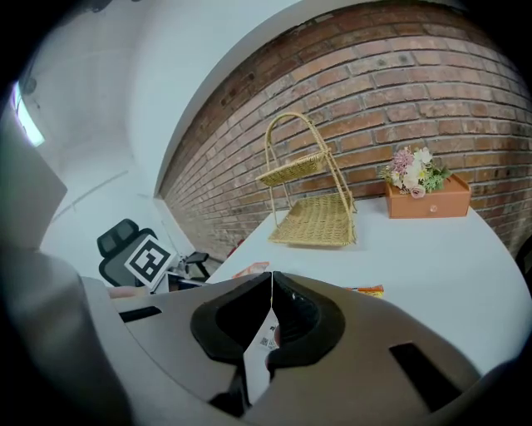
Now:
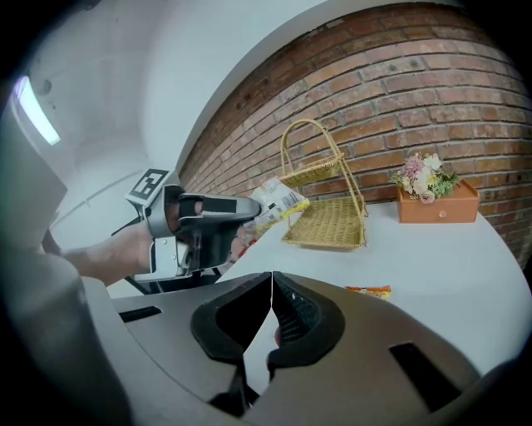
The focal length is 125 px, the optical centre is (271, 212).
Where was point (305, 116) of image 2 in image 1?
[291, 111]
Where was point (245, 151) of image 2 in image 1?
[230, 149]
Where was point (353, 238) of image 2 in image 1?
[342, 235]
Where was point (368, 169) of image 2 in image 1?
[356, 164]
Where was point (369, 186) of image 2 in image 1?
[357, 182]
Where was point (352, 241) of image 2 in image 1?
[341, 239]
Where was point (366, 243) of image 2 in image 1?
[356, 240]
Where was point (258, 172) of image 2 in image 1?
[244, 170]
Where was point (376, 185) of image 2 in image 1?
[365, 180]
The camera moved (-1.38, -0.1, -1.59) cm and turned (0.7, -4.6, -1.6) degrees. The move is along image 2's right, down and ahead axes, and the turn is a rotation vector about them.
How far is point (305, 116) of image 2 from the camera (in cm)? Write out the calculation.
In image 1: (291, 111)
Lens distortion: too large to triangulate
Depth by eye ≈ 40.3 cm
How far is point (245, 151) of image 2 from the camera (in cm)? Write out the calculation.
In image 1: (230, 149)
Lens distortion: too large to triangulate
Depth by eye ≈ 64.6 cm
